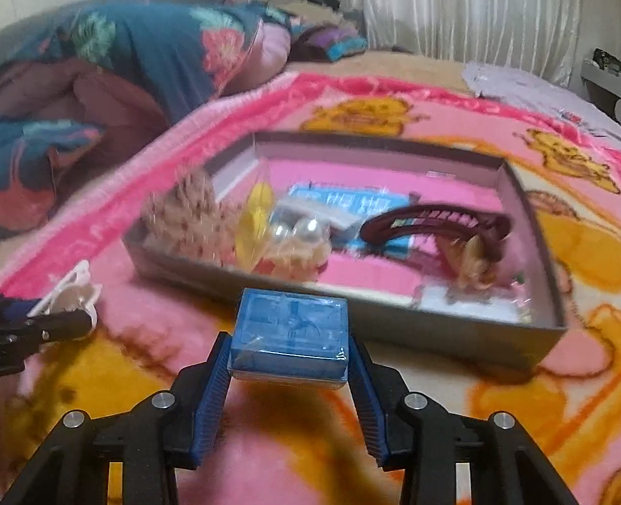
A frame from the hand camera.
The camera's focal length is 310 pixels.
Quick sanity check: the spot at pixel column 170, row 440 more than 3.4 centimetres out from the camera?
yes
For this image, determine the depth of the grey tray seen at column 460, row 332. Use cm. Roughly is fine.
14 centimetres
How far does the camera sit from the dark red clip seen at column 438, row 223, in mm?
191 millimetres
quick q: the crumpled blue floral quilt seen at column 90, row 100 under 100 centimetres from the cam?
yes
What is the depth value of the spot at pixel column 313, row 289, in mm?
157 millimetres
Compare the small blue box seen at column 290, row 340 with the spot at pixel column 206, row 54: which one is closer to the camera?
the small blue box seen at column 290, row 340
